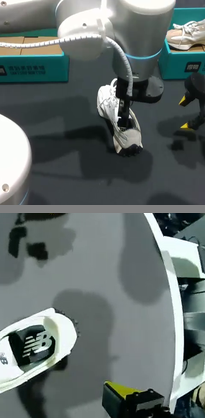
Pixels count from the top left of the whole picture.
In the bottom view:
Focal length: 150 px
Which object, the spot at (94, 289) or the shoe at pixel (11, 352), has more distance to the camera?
spot at (94, 289)
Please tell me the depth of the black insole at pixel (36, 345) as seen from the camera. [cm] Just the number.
22.5
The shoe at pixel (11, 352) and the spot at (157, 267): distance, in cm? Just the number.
36.6
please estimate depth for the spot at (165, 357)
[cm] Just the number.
36.2
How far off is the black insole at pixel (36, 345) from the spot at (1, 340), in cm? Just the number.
6.5
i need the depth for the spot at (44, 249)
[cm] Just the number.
27.1
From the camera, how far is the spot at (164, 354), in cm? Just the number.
36.0
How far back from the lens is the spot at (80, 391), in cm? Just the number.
28.9
